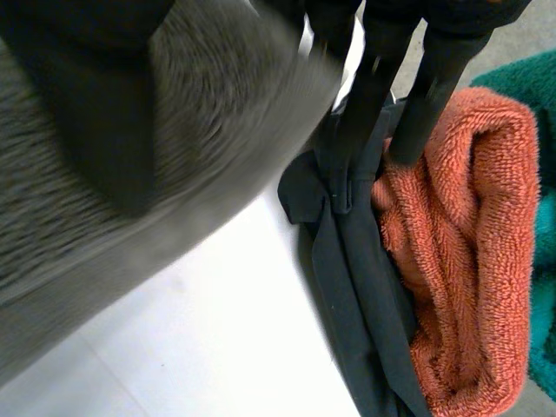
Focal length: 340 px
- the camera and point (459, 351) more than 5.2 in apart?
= yes
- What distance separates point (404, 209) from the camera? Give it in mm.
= 187
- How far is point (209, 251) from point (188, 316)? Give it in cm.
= 3.2
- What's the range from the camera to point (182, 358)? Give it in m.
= 0.138
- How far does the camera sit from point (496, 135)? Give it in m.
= 0.151
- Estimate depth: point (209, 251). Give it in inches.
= 6.4
